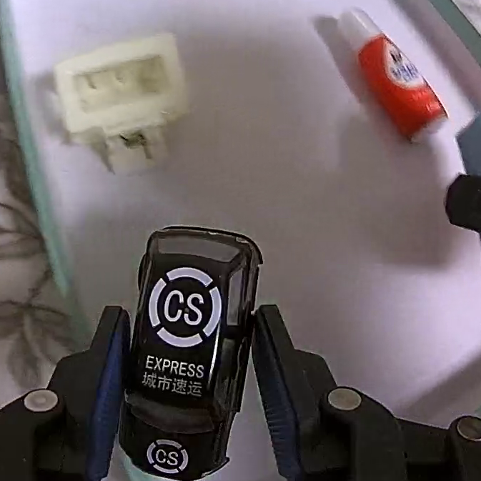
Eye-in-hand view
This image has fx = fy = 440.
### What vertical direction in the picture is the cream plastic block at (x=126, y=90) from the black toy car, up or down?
Up

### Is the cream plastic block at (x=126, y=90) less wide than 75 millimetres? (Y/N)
Y

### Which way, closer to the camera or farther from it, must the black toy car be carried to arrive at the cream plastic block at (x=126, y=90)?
Farther

